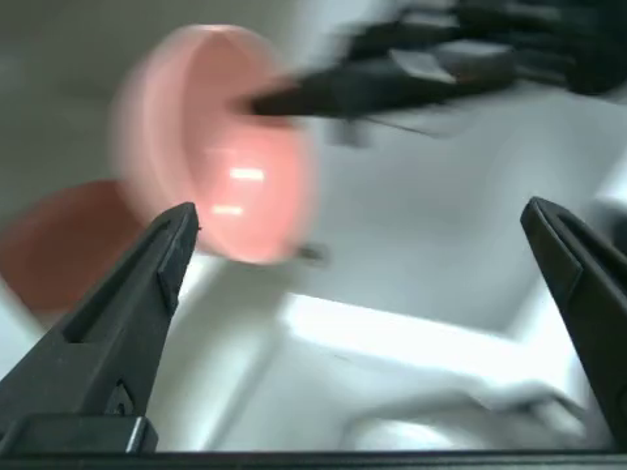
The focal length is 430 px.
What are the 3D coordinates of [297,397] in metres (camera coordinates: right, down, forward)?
(-0.026, 0.276, 0.722)

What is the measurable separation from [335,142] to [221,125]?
0.239 metres

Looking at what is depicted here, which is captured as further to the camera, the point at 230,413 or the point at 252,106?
the point at 230,413

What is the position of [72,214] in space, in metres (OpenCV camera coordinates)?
(-0.228, -0.019, 0.416)

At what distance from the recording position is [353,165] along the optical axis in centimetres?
53.9

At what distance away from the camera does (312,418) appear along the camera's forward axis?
0.698 meters

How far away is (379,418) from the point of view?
70.4 cm

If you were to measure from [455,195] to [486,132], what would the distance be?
0.093m

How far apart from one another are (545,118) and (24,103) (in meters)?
0.658

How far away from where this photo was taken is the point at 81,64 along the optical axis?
58.6 centimetres

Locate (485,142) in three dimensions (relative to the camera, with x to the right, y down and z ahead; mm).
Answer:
(198, -105, 479)

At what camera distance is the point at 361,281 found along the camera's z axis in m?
0.684

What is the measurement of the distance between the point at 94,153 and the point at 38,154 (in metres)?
0.061

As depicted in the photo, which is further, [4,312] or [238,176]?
[238,176]

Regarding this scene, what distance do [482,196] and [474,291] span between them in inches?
7.29

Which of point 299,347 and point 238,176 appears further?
point 299,347

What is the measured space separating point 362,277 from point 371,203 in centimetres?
15.3

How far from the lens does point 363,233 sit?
613 mm

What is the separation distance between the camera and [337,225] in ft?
2.015

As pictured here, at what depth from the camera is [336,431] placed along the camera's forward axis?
68.7 cm

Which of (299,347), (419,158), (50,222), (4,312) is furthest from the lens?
(299,347)

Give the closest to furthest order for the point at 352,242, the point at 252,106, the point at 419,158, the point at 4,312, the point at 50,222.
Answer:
the point at 4,312 < the point at 252,106 < the point at 50,222 < the point at 419,158 < the point at 352,242

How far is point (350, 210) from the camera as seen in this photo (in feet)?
1.942
